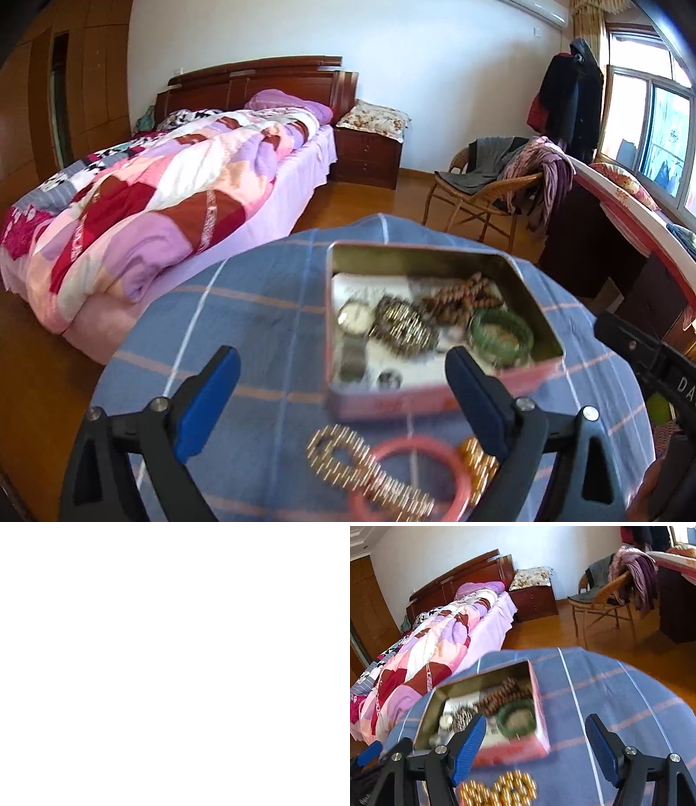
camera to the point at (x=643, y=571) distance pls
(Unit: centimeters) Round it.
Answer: 66 cm.
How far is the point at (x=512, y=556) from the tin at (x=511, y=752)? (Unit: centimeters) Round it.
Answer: 237 cm.
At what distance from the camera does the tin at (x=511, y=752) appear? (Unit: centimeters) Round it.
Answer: 17 cm.
